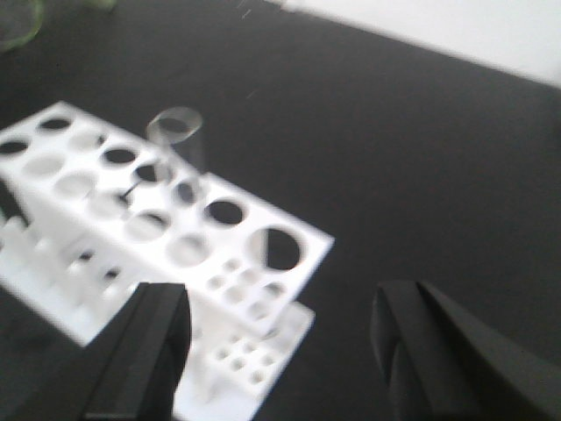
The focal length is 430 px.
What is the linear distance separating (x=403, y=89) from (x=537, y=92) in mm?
184

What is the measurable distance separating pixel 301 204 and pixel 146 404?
1.105ft

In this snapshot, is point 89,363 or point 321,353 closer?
point 89,363

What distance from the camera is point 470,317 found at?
0.091m

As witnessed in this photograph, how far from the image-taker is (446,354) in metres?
0.085

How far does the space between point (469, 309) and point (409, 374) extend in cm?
28.7

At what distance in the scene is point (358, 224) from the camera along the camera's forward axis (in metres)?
0.397

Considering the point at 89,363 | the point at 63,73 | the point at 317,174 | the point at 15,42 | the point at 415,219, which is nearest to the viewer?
the point at 89,363

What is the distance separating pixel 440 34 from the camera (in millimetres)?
642

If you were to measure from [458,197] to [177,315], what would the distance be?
39.0 cm

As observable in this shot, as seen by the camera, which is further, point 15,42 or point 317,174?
point 15,42

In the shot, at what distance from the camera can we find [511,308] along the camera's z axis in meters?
0.345

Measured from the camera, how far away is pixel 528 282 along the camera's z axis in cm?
36.5

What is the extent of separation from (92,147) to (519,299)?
343 millimetres

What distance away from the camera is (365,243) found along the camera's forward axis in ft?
1.253

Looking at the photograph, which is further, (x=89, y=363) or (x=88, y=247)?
(x=88, y=247)

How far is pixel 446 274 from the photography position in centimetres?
36.3

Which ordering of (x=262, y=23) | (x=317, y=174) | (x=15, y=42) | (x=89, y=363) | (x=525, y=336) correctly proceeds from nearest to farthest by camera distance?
1. (x=89, y=363)
2. (x=525, y=336)
3. (x=317, y=174)
4. (x=15, y=42)
5. (x=262, y=23)

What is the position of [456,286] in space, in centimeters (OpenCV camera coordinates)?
(14.1, 7.5, 35.6)

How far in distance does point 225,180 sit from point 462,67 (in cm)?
41.6

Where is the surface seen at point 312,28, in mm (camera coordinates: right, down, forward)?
(48, -268, 707)

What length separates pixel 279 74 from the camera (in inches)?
22.96

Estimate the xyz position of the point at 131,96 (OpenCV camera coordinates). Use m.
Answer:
(-0.177, -0.114, 0.512)
